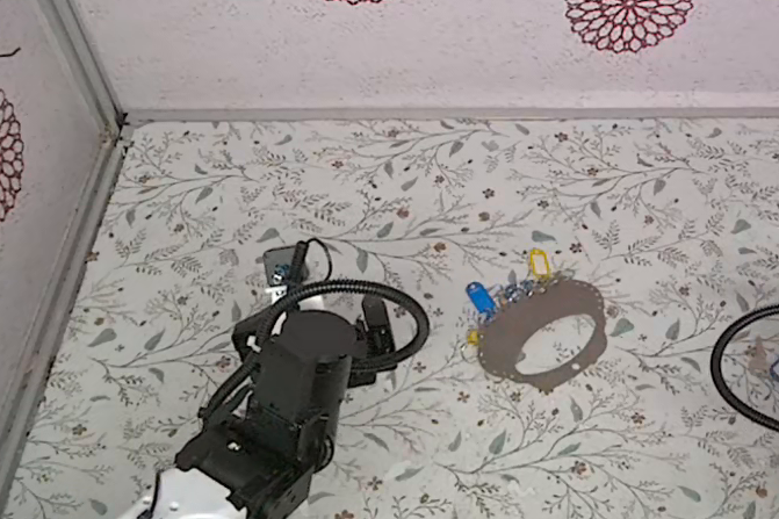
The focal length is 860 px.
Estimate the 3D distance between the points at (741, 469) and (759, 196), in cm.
38.6
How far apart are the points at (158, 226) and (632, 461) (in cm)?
65.9
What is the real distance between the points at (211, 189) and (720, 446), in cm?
71.5
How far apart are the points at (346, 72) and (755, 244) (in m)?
0.604
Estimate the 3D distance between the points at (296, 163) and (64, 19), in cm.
34.6
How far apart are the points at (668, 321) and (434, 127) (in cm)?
43.5
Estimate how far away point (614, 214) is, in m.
1.132
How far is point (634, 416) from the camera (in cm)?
95.0
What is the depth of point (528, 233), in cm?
111.6
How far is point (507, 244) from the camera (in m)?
1.098
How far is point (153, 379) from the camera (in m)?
0.977
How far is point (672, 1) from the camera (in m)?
1.152
